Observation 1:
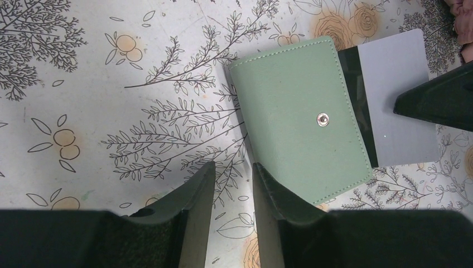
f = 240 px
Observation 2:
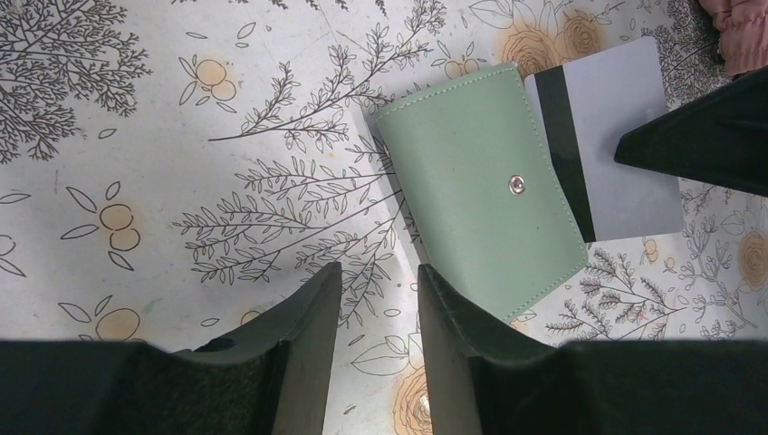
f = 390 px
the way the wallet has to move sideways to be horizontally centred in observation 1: left.
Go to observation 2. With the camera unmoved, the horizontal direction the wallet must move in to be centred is left.
